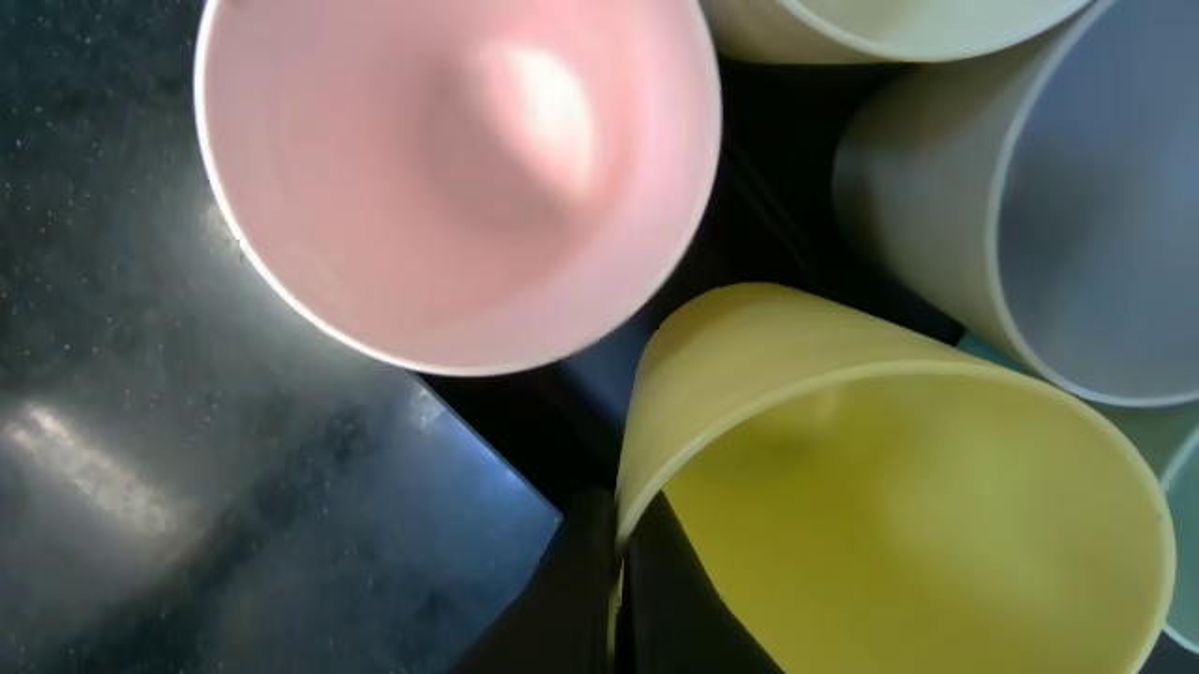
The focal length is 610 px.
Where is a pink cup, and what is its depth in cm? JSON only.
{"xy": [459, 169], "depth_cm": 15.5}
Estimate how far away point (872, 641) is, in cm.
11.4
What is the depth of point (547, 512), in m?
0.205
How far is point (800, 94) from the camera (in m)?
0.171
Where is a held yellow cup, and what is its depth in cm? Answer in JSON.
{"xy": [900, 506], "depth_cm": 12.8}
